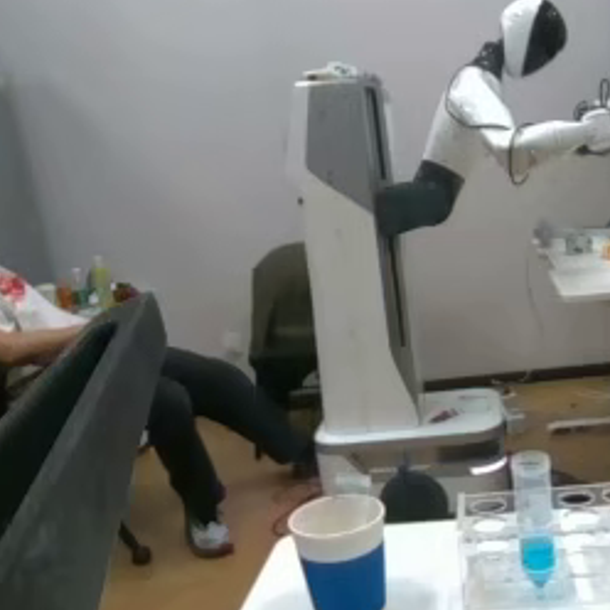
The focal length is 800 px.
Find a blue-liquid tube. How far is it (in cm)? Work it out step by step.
Position in the image: (532, 463)
Opposite edges: (529, 451), (540, 586)
Apparent size = sqrt((540 - 529)^2 + (586 - 451)^2) = 135 px
Physical size: about 11.1 cm
Depth = focal length * physical size / apparent size = 800 * 11.1 / 135 = 65.8 cm
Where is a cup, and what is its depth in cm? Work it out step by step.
Position in the image: (335, 527)
Opposite edges: (300, 562), (383, 559)
Apparent size = sqrt((383 - 300)^2 + (562 - 559)^2) = 83 px
Physical size: about 6.6 cm
Depth = focal length * physical size / apparent size = 800 * 6.6 / 83 = 63.6 cm
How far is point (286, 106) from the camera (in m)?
3.46
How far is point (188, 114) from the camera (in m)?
3.49
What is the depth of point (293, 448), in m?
2.75
